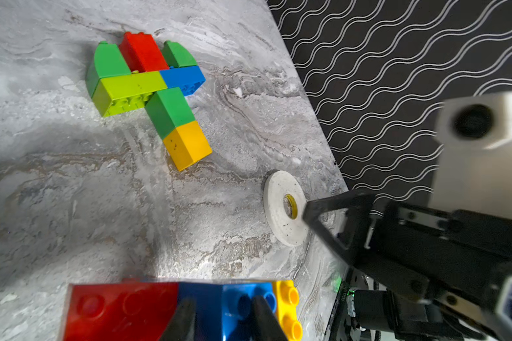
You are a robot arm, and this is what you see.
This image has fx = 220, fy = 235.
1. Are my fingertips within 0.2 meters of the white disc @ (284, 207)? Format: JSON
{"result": false}
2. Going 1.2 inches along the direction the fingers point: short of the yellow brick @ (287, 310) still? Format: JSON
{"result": false}
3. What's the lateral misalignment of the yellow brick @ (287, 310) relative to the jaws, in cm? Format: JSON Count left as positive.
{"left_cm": -3.5}
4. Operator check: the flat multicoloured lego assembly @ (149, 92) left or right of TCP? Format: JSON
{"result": "left"}
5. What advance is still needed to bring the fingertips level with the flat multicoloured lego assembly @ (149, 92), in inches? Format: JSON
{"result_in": 6.9}
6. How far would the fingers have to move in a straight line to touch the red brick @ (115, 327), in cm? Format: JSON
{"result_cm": 4.8}
